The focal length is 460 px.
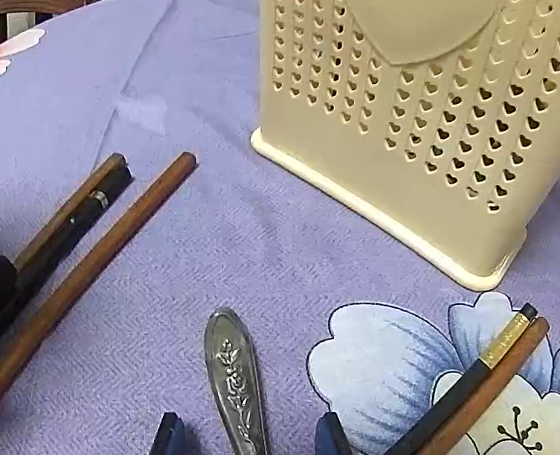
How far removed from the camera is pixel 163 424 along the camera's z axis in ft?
0.349

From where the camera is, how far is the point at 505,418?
0.131 m

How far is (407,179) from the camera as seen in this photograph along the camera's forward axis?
172mm

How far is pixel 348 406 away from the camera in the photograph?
0.430 feet

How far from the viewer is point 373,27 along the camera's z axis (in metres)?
0.144

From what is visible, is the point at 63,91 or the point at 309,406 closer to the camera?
the point at 309,406

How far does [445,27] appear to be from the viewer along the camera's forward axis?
0.127m

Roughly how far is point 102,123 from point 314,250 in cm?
13.8

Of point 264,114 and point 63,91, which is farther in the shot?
point 63,91

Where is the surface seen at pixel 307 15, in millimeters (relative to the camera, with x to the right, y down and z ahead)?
(11, -81, 161)

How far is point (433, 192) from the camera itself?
16.6cm

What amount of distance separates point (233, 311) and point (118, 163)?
0.092 meters

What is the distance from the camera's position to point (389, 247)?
18.2 cm

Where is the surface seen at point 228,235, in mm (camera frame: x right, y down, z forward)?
(-20, 3, 178)

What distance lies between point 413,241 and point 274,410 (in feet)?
0.300

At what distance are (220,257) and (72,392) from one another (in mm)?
73

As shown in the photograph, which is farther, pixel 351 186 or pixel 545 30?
pixel 351 186
